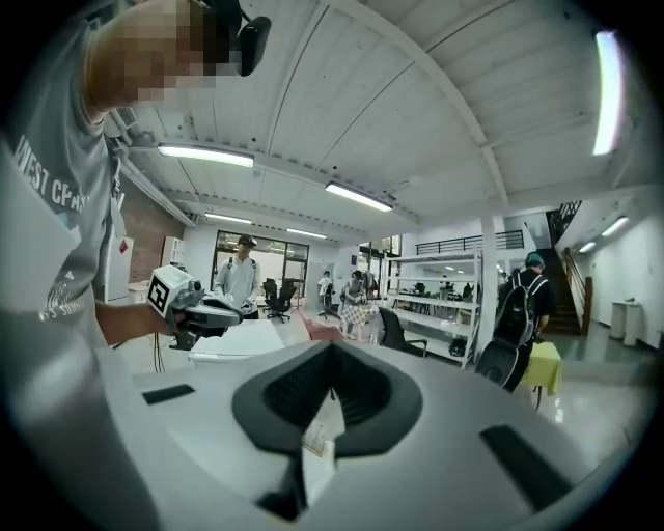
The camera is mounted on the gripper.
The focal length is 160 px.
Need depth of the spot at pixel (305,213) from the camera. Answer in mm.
3715 mm.
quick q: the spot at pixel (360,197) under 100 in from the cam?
Yes.
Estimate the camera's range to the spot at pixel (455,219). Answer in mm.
2532 mm.
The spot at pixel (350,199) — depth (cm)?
285.8 cm.
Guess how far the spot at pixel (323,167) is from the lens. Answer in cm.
200.9 cm.
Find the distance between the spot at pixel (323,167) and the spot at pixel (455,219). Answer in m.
2.627 m.
